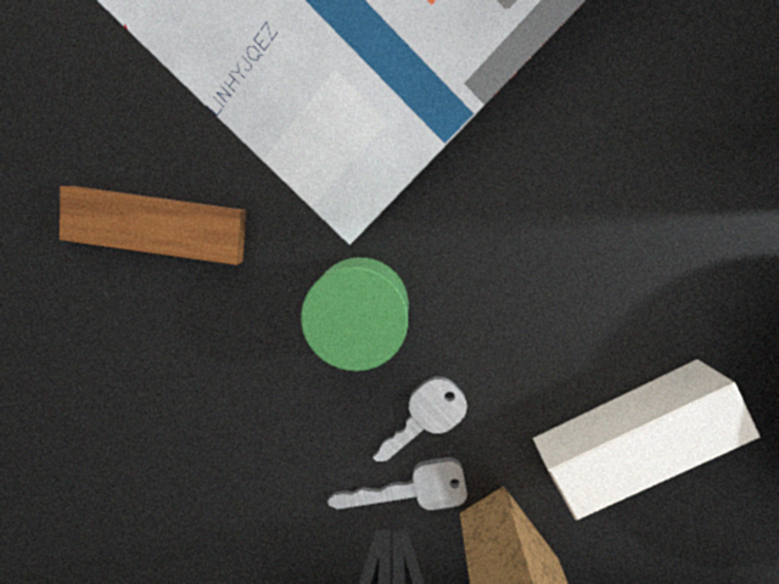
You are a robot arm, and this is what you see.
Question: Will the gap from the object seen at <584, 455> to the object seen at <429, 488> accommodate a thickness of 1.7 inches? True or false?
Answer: False.

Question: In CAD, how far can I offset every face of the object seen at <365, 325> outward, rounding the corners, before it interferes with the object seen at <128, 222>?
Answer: Roughly 1.1 inches.

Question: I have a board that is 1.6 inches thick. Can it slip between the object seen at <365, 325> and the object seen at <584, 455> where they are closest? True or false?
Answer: True.

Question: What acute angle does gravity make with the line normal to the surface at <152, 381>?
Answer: Roughly 0 deg.

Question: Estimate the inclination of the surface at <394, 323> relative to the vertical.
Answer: Roughly 90 deg.

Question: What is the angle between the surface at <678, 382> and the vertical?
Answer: Roughly 0 deg.

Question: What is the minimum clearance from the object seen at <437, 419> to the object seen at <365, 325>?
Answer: Roughly 0.8 inches.

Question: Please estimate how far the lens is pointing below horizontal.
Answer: Roughly 78 deg.

